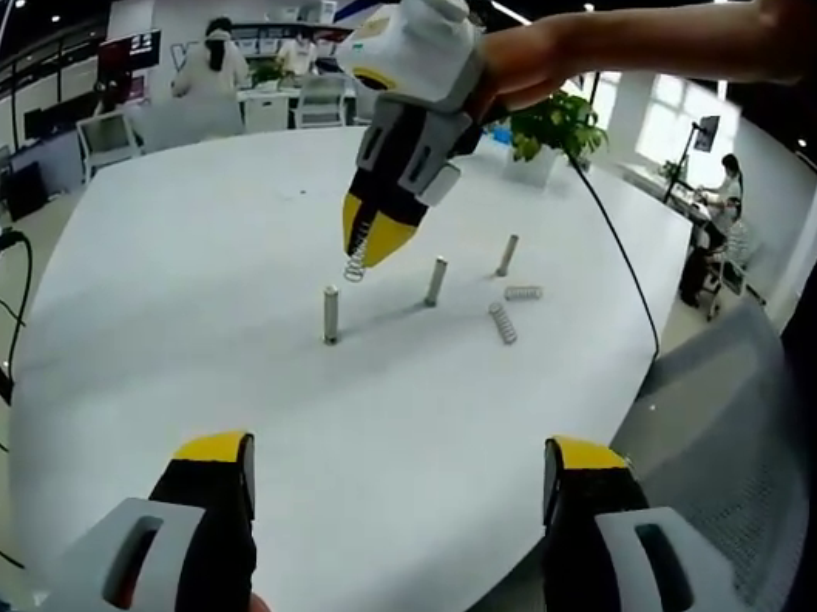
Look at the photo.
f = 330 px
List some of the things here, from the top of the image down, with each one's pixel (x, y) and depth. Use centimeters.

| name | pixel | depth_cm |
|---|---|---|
| green potted plant | [267, 71] | 264.9 |
| office chair | [322, 98] | 260.1 |
| office chair | [365, 98] | 200.1 |
| office chair | [190, 119] | 91.5 |
| green potted plant | [561, 124] | 70.7 |
| metal pin | [331, 292] | 25.7 |
| metal pin | [431, 297] | 34.9 |

